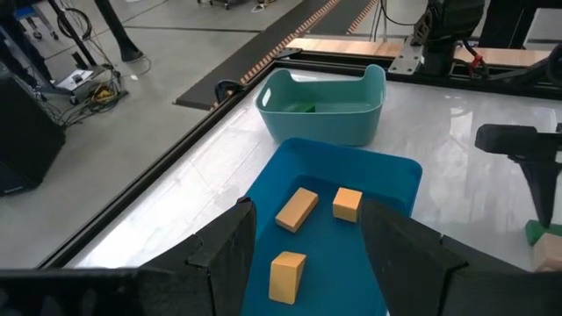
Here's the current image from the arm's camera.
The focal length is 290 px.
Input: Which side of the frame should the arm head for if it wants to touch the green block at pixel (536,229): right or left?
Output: Right.
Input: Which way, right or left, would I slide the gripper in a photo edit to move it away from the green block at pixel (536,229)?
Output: Left.
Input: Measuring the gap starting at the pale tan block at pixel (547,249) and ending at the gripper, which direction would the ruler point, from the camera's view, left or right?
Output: Left.
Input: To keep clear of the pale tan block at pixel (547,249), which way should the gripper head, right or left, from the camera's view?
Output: Left.
